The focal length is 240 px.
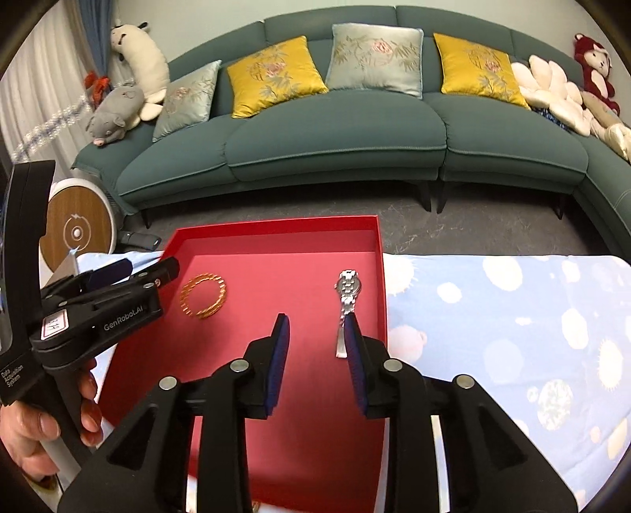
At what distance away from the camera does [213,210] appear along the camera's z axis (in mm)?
1120

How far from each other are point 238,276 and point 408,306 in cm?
18.2

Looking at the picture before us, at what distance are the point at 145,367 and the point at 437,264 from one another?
0.331 m

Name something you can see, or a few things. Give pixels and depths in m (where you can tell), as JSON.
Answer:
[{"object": "gold open bangle", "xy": [203, 296]}, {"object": "silver watch", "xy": [347, 294], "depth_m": 0.219}, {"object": "cloth", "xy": [513, 316], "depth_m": 0.169}, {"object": "shallow red tray", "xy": [276, 237], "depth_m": 0.258}]

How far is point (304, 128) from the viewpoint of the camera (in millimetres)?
661

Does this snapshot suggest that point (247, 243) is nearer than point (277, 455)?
No

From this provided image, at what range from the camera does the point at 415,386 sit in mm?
62

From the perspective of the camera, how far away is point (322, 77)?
34.45 inches

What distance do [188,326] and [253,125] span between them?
751mm

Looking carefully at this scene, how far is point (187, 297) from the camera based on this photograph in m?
0.254

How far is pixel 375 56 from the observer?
0.718 meters

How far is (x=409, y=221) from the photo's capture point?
825 mm

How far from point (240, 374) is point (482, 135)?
2.609 feet

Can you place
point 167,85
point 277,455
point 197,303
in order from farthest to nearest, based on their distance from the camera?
point 167,85 → point 197,303 → point 277,455

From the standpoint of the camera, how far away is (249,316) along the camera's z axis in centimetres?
22.7

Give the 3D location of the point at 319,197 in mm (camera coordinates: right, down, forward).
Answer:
(16, -250, 1011)

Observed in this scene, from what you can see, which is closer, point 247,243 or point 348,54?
point 247,243

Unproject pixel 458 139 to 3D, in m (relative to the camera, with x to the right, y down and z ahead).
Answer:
(0.413, -0.336, 0.557)
